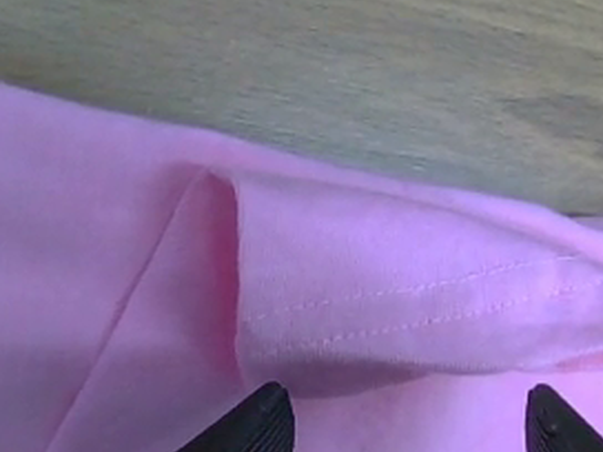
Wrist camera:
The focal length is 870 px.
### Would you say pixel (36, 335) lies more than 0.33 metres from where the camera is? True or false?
false

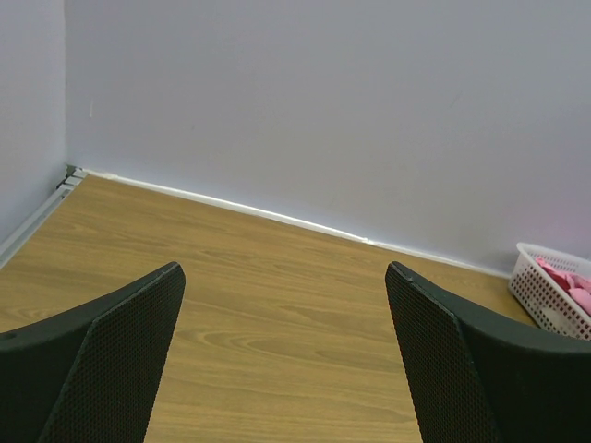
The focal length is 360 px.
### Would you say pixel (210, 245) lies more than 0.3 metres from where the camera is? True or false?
true

